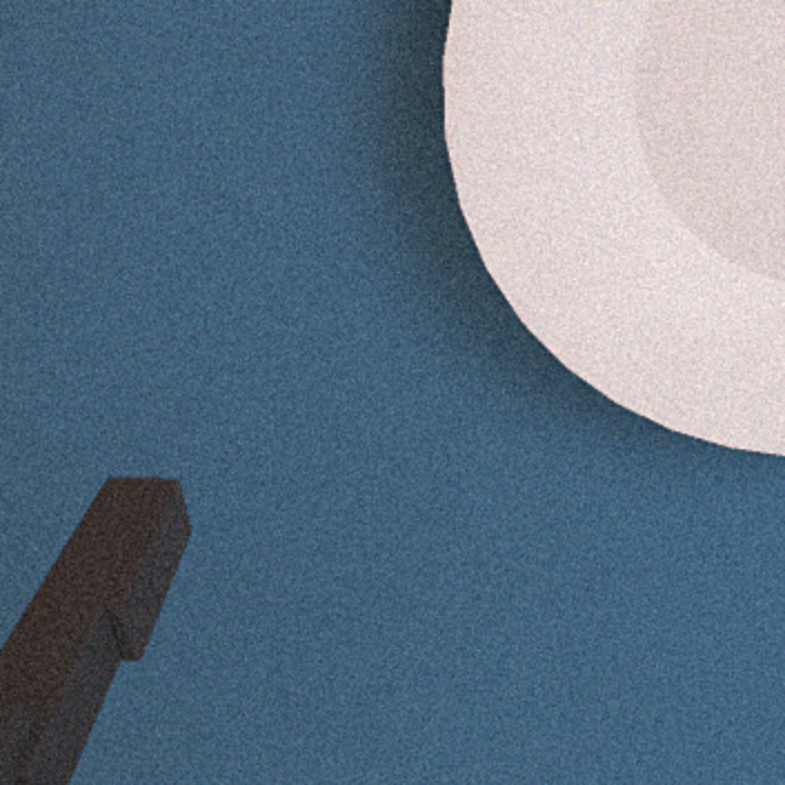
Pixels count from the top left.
| point (314, 136) L-R distance from jaws (inches) | 2 left |
| point (314, 136) forward separation from the gripper tips along the gripper's axis (inches) | 5 |
| finger-to-point (505, 741) gap (inches) | 10 |
